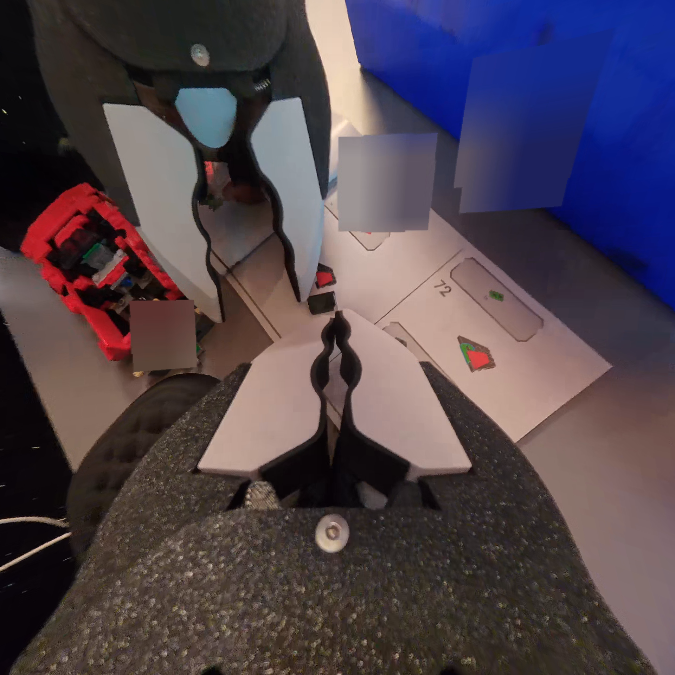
(1) Tell me whether the black brick at (321,303) is closer to the camera than pixel (1,422).
Solution: Yes
(2) Checking: how far is the partly built red car model at (91,263) from my camera right now?
Solution: 19.3 cm
(3) what is the distance from camera to pixel (23,173) minus the distance to the booklet at (529,383)
Solution: 8.1 cm
(4) Pixel (548,511) vs pixel (54,179): is the first one nearer the camera?
Solution: Yes
(5) What is the distance between the camera and pixel (23,193)?
Solution: 22.5 cm
(6) Work out how far pixel (640,492) is from the camera's viewpoint.
Solution: 12.8 cm
(7) Quick one: depth of pixel (217,282)?
Solution: 14.2 cm
